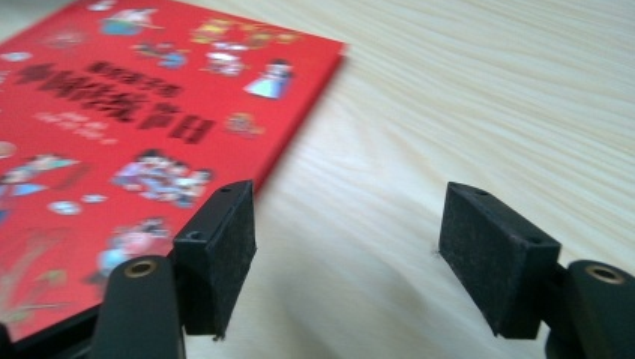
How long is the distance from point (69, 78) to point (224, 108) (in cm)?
8.4

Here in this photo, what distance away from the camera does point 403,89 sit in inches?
6.99

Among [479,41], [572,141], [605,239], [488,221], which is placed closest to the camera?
[488,221]

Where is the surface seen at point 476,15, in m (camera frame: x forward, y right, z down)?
(0.222, 0.109, -0.112)

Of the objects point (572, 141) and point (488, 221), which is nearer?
point (488, 221)

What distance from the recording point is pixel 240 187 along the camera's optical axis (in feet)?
0.290

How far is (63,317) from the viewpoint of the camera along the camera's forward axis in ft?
0.325

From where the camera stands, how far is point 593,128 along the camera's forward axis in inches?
6.42

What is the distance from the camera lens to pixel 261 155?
0.136 metres

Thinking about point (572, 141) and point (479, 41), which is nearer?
point (572, 141)

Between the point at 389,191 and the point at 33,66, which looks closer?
the point at 389,191

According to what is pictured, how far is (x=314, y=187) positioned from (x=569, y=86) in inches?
6.21

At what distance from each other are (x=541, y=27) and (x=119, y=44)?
262 millimetres

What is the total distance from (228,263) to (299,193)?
6.8 cm

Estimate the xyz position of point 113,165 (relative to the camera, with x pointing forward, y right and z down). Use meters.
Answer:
(0.132, -0.083, -0.005)

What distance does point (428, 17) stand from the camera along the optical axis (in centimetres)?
21.9

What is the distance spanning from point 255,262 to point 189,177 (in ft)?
0.139

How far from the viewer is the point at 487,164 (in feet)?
0.489

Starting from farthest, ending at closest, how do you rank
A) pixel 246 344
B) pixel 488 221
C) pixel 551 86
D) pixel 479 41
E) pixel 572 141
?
pixel 479 41 → pixel 551 86 → pixel 572 141 → pixel 246 344 → pixel 488 221

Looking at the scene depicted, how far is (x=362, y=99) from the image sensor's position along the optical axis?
17.2cm

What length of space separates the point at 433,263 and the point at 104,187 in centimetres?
12.9

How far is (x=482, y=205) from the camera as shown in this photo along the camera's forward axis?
3.15 inches

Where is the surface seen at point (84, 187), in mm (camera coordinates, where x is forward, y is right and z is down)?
(125, -90, 3)
